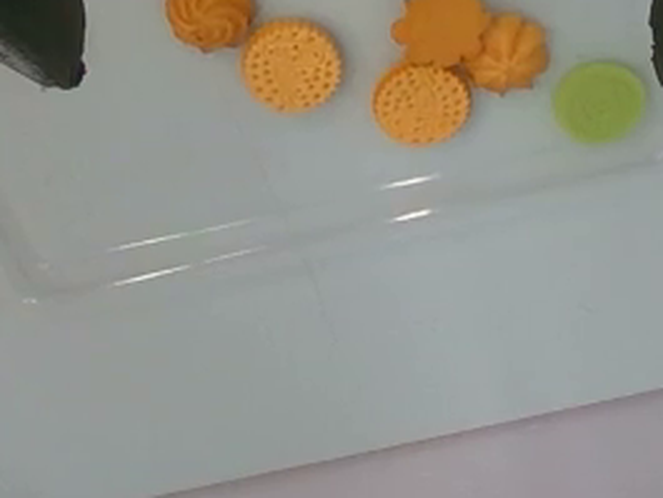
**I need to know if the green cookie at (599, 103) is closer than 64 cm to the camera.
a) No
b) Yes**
b

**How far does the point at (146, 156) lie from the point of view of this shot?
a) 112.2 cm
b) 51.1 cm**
b

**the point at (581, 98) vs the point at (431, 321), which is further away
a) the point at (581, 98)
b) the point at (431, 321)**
b

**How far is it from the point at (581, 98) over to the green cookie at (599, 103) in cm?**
1.0 cm

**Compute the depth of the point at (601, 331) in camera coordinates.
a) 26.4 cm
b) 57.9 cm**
b

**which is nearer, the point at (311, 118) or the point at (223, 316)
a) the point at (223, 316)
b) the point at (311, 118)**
b

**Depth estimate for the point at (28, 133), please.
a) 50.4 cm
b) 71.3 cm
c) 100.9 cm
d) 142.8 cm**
a

